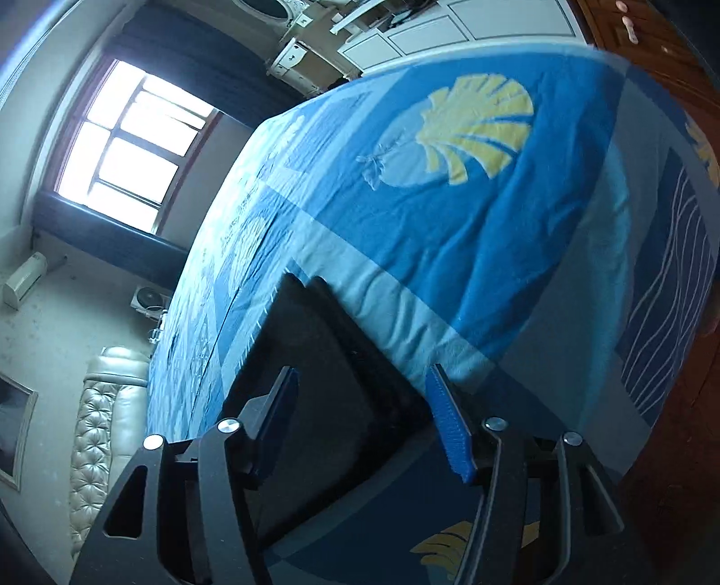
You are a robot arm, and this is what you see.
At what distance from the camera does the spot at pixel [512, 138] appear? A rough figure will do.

13 centimetres

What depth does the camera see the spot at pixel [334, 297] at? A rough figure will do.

20 centimetres

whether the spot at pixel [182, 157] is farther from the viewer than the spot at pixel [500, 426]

yep

